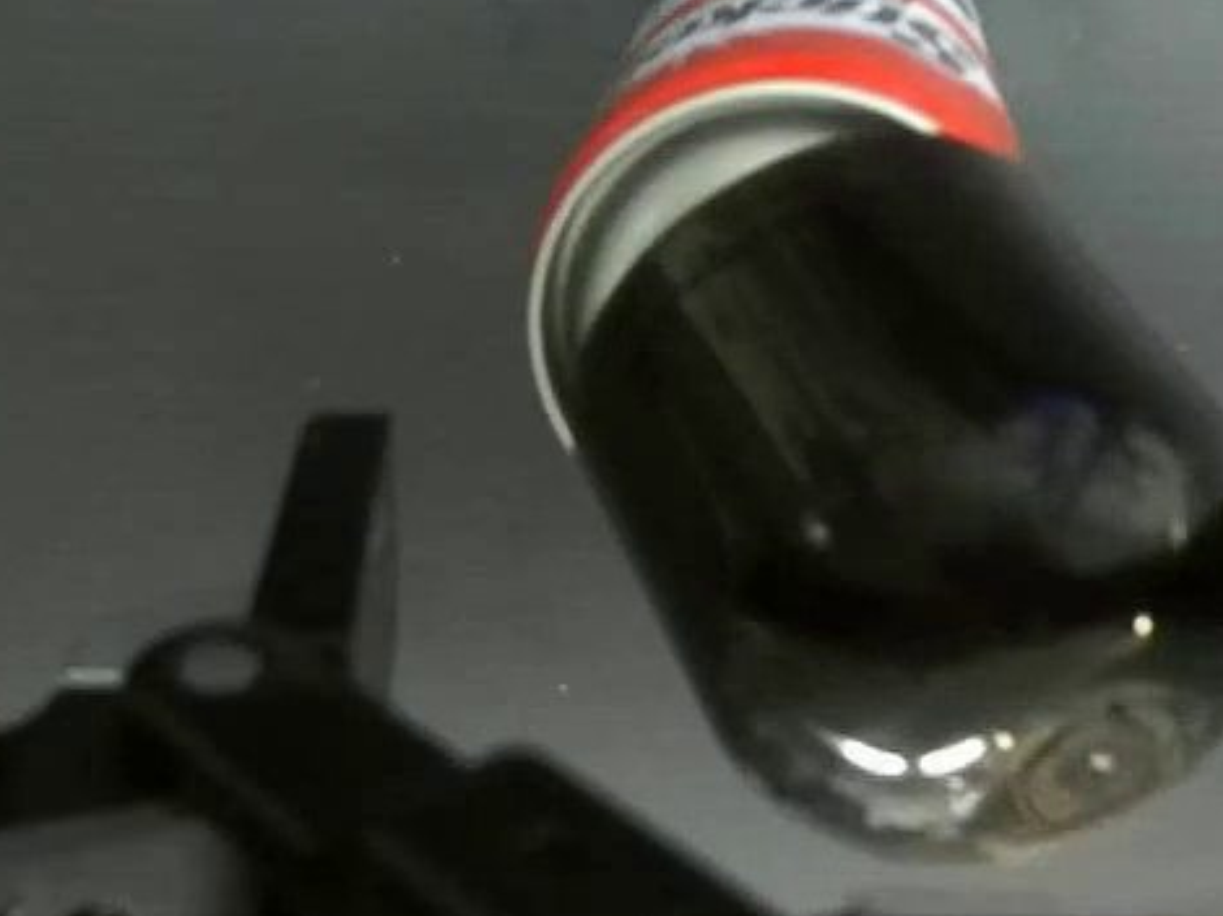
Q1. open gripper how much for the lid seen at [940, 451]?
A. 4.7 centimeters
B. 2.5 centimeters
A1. A

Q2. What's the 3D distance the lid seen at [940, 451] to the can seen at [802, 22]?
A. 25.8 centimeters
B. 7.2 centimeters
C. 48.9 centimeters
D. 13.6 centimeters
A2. B

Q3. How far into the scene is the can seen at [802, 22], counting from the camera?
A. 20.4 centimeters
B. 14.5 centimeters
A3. A

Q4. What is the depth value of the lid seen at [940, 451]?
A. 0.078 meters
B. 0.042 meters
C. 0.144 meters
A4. C

